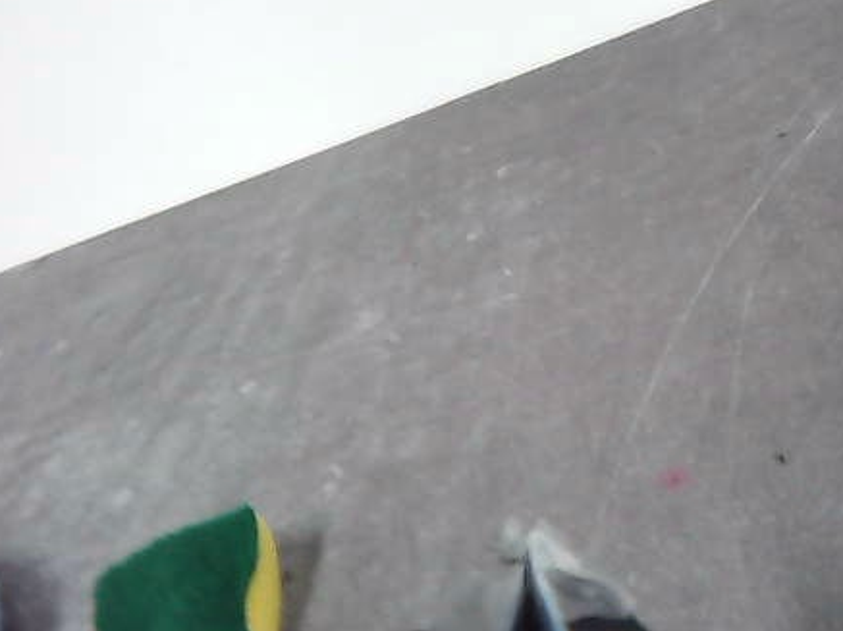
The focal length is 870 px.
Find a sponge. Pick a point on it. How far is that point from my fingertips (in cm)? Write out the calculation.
Where the fingertips would meet: at (527, 551), depth: about 13.4 cm
Sponge: at (190, 608), depth: about 29.9 cm
Ahead = object depth - fingertip depth = 29.9 - 13.4 = 16.5 cm
Right of the fingertips: about -11.6 cm
Down from the fingertips: about 5.1 cm
Straight-line distance = sqrt(ahead^2 + right^2 + down^2) = sqrt(16.5^2 + (-11.6)^2 + 5.1^2) = 20.8 cm
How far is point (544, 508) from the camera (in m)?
0.326
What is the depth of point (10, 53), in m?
0.742
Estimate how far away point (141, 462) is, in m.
0.464
